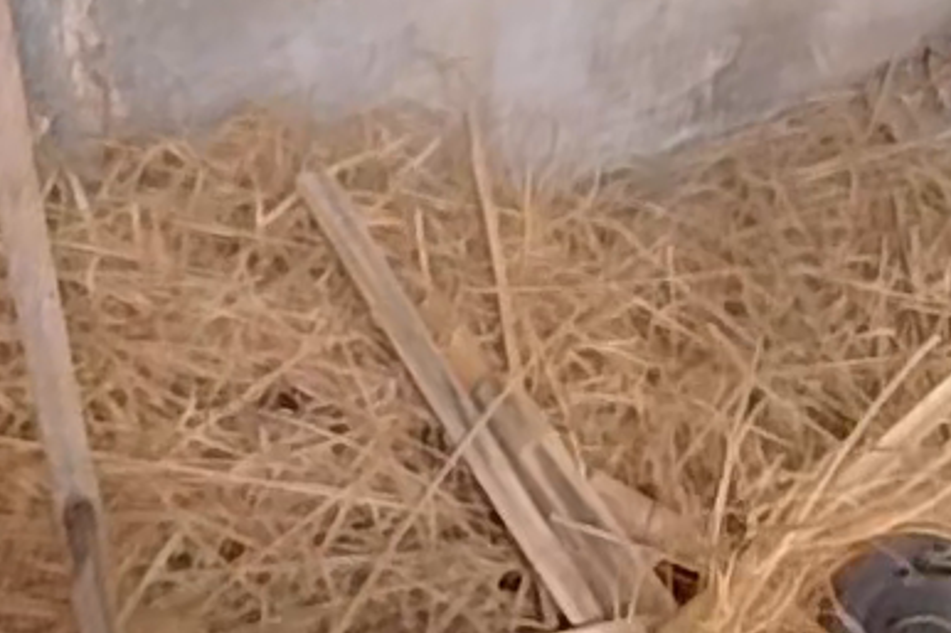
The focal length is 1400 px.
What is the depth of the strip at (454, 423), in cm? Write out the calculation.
Endpoints: (306, 173), (587, 622)
Physical size ≈ 34.6 cm
Apparent size = √((587 - 306)² + (622 - 173)²) = 530 px
Distance = focal length · physical size / apparent size = 1400 · 34.6 / 530 = 91.4 cm
